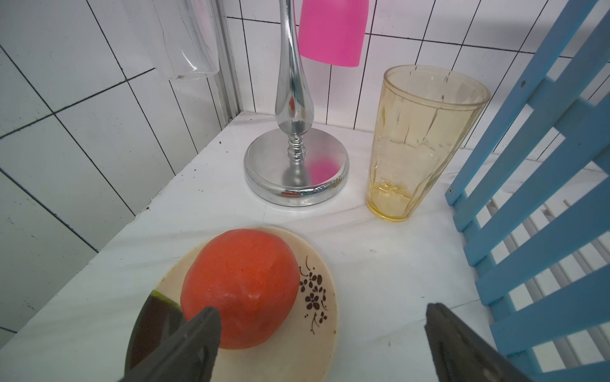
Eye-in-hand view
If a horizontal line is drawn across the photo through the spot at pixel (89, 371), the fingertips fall above it.
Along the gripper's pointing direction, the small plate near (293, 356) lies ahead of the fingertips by 3 centimeters.
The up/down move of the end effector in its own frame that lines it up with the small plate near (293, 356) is 8 centimeters down.
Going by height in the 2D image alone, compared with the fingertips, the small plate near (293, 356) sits lower.
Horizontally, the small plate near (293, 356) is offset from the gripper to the left.
